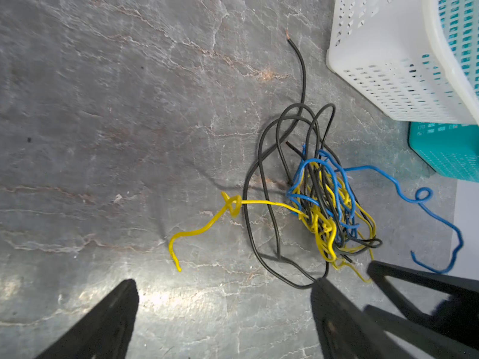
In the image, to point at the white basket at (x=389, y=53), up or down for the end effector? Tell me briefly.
The answer is up.
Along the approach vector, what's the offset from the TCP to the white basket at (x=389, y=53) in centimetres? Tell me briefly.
Estimated 15.2 centimeters.
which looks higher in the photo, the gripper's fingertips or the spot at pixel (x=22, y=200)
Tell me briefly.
In the photo, the spot at pixel (x=22, y=200) appears higher than the gripper's fingertips.
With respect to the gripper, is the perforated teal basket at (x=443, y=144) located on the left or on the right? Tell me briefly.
Going by the photo, right.
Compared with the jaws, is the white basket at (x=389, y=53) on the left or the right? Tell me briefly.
It's right for the white basket at (x=389, y=53).
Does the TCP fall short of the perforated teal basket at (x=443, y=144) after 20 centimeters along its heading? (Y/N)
Y
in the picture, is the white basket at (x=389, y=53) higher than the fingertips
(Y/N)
Y.
